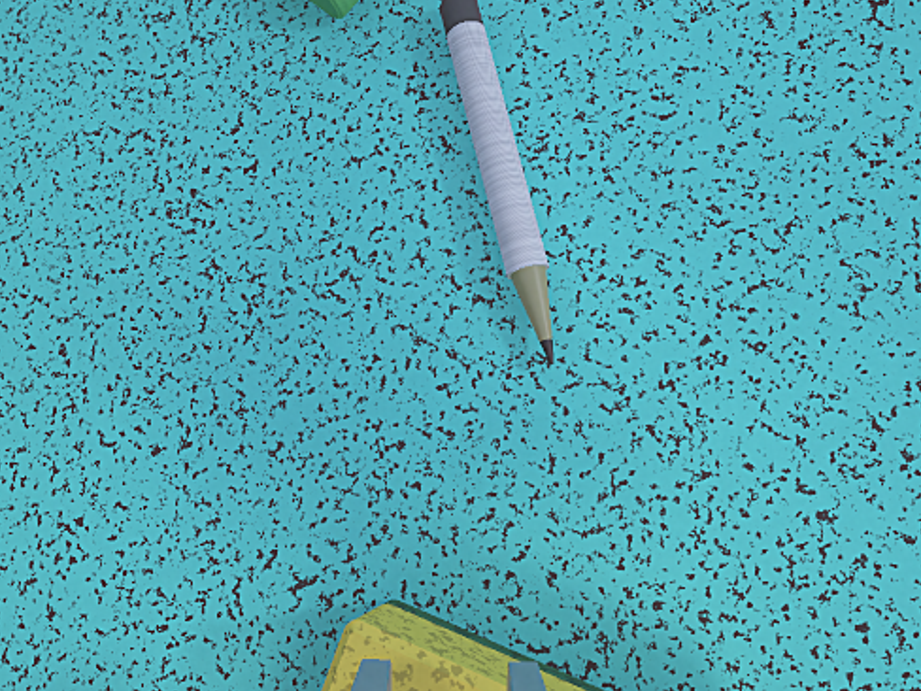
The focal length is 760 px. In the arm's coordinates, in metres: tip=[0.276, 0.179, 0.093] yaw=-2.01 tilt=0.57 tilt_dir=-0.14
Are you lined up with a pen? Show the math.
Pen: pixel (499, 161)
Where the gripper would land: (463, 669)
Error right in the image ≈ 0.005 m
Error up in the image ≈ 0.116 m
Image right, in the arm's axes = (cos(yaw), sin(yaw)) = (cos(-2.01), sin(-2.01)) = (-0.425, -0.905)
Image up, in the arm's axes = (-sin(yaw), cos(yaw)) = (0.905, -0.425)
Move = error right × image right + error up × image up = 0.005 × (-0.425, -0.905) + 0.116 × (0.905, -0.425) = (0.103, -0.054) m
New position = tip + move = (0.276, 0.179) + (0.103, -0.054) = (0.379, 0.125) m
Distance to move = √(0.103² + (-0.054)²) = 0.116 m
Lined up (within 0.02 m)? 0.116 ≥ 0.02, so no
